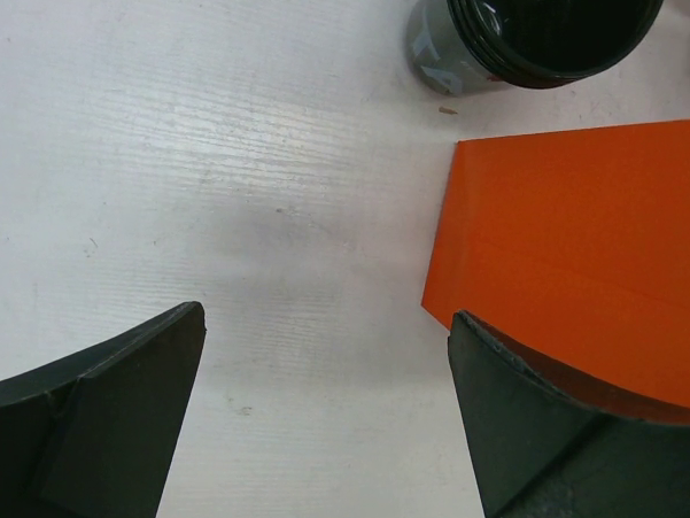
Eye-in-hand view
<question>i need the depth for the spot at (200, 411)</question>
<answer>About 28.4 centimetres</answer>
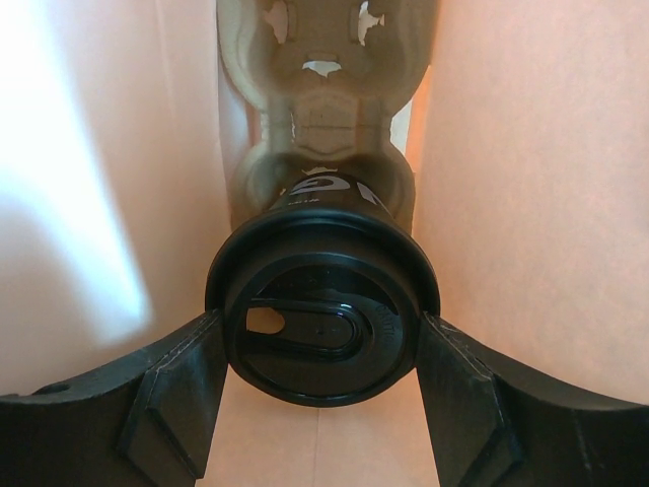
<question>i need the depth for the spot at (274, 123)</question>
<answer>About 22.3 centimetres</answer>
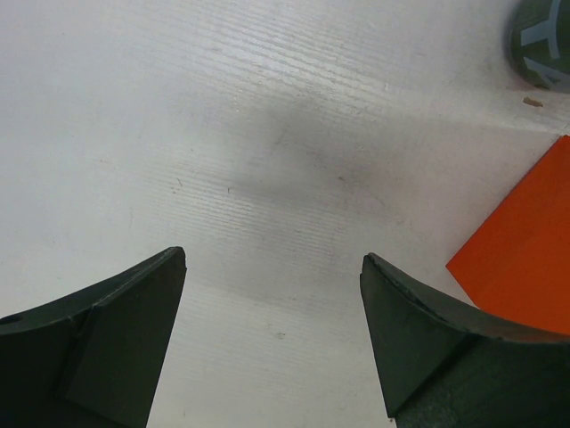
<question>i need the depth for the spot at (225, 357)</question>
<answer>About 28.1 centimetres</answer>
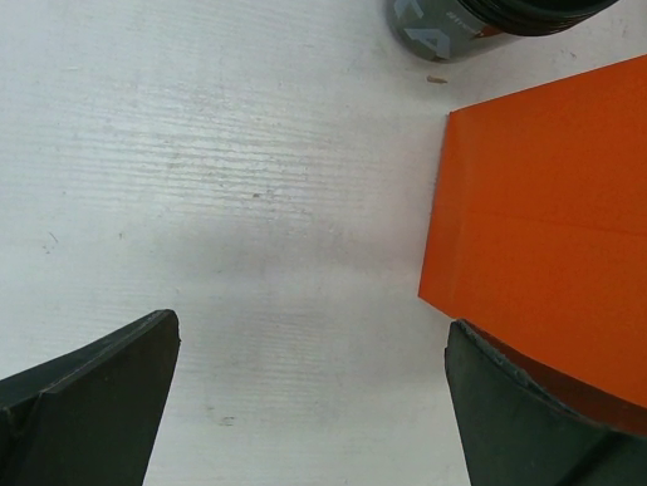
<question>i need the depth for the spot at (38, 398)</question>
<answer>About 8.1 centimetres</answer>
